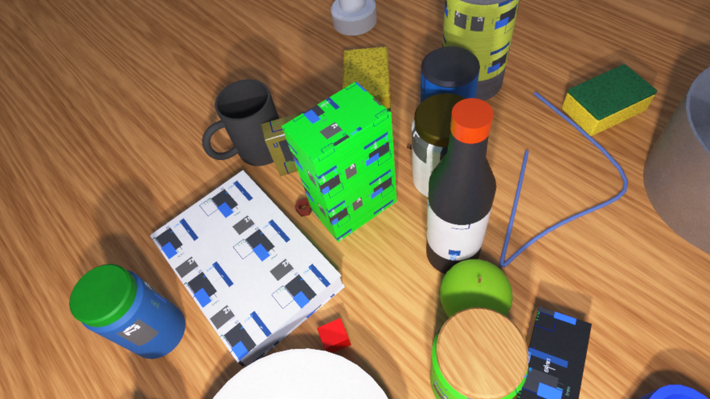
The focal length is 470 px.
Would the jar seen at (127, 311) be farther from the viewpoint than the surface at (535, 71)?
No

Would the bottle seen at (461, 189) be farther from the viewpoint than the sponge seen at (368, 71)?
No

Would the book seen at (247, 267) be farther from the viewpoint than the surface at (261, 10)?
No

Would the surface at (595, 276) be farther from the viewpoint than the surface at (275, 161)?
No

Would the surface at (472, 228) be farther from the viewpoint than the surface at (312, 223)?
No

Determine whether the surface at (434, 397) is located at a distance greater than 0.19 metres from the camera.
Yes

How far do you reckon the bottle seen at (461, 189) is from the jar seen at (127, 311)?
About 0.318 metres

